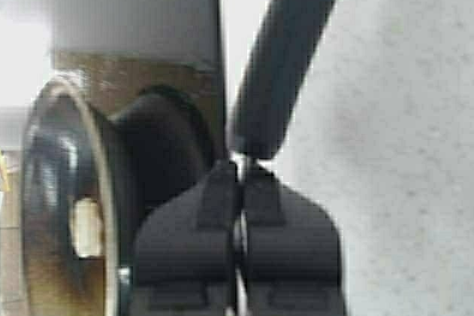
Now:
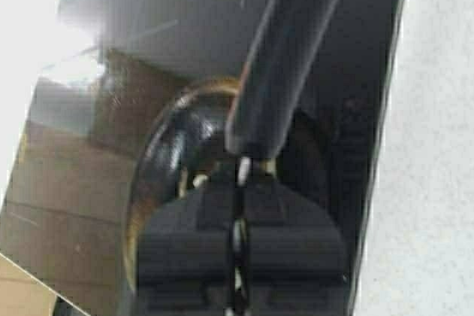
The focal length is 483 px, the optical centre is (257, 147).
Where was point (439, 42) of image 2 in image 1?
out of view
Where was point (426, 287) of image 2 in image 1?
out of view
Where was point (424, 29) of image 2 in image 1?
out of view
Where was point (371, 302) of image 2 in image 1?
out of view
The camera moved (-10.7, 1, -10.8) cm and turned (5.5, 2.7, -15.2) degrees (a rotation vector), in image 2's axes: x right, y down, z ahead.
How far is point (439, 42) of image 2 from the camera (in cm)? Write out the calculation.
Match in image 1: out of view, so can't triangulate
Depth by eye ~ 28.6 cm
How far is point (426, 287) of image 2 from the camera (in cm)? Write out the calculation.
Match in image 1: out of view, so can't triangulate
Depth by eye ~ 25.7 cm
